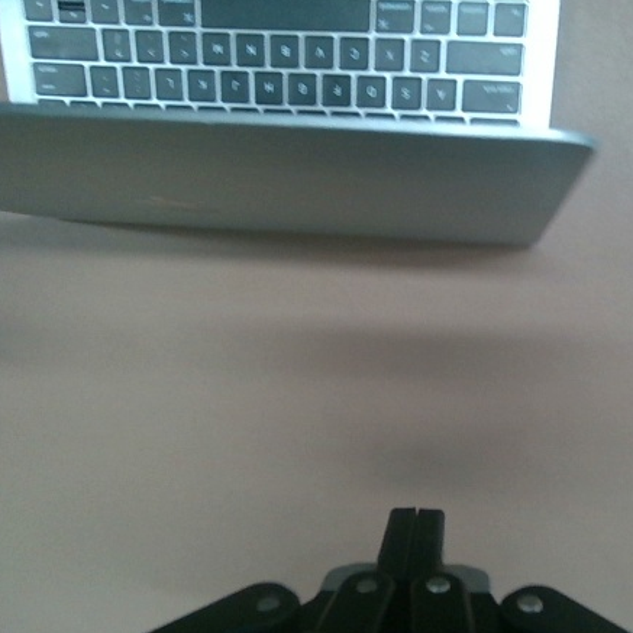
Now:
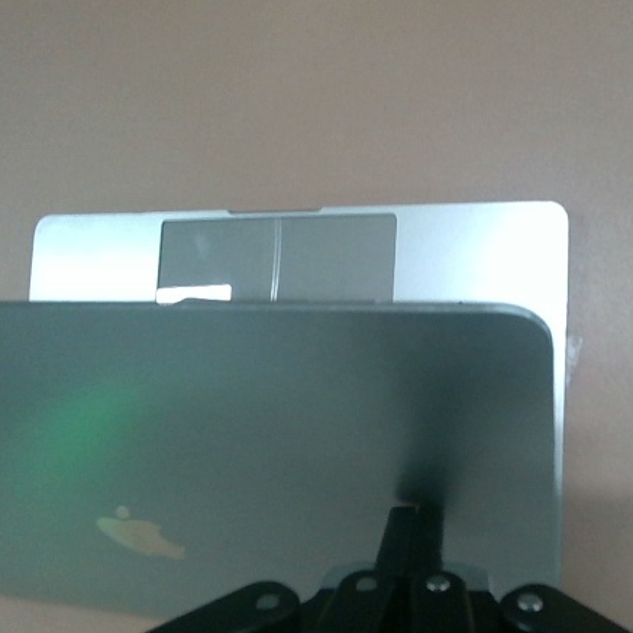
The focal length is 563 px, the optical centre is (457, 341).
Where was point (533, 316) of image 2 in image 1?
moved
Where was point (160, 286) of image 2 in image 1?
out of view
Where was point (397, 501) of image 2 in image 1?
moved
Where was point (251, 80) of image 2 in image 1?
out of view
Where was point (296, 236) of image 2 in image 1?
out of view
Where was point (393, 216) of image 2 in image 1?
out of view
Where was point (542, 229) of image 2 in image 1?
out of view
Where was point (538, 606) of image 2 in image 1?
on the gripper
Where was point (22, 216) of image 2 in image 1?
out of view
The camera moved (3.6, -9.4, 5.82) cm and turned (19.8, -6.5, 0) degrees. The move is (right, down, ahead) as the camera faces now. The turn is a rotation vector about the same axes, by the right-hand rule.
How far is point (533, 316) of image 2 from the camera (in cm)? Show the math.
Match in image 1: it moved, so can't triangulate
Depth ~ 11.5 cm
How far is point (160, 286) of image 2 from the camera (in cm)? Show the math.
Match in image 1: out of view, so can't triangulate
Depth ~ 30.2 cm
